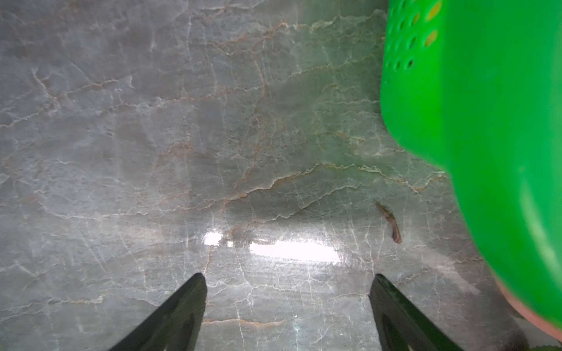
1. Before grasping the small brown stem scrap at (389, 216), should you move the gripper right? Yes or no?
Yes.
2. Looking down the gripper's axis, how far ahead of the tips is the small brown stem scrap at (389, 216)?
The fingertips would draw level with the small brown stem scrap at (389, 216) after a forward move of 0.043m.
